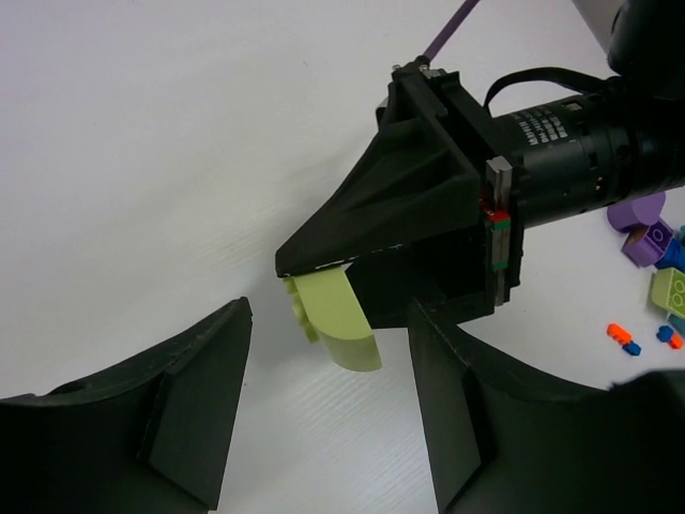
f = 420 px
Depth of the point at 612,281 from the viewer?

454 mm

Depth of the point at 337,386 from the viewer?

344 mm

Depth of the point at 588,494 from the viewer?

47 mm

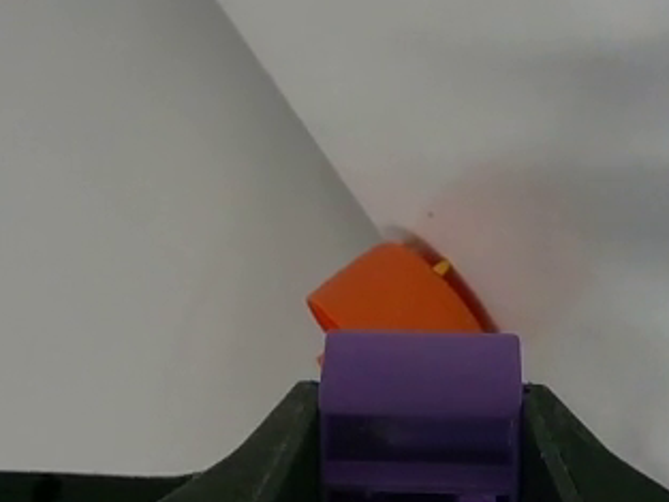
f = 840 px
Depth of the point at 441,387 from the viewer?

132 mm

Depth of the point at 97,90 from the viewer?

783 mm

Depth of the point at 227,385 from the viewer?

837 mm

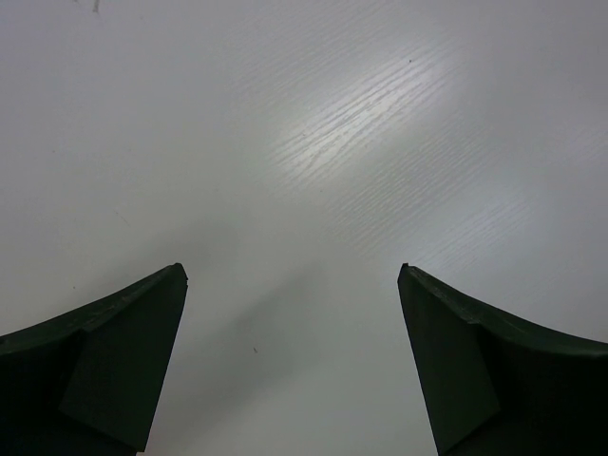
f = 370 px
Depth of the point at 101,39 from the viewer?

245 mm

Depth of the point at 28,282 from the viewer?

250 mm

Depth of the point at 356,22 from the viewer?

265 mm

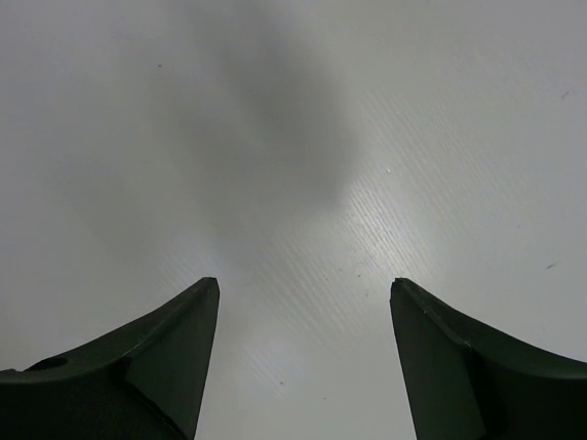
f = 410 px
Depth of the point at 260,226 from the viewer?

318 mm

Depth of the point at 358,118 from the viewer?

297 mm

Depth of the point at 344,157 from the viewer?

303 mm

